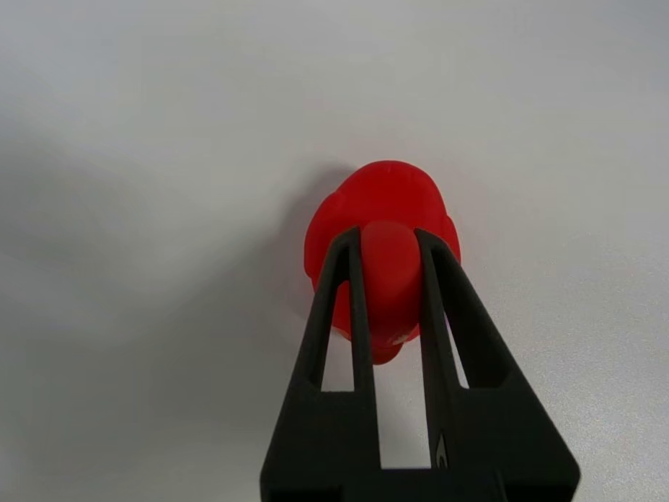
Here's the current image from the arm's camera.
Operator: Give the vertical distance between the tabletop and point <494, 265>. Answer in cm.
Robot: It's 0.0 centimeters up.
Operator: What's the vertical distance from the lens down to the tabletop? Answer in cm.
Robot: The camera is at 14.6 centimeters.
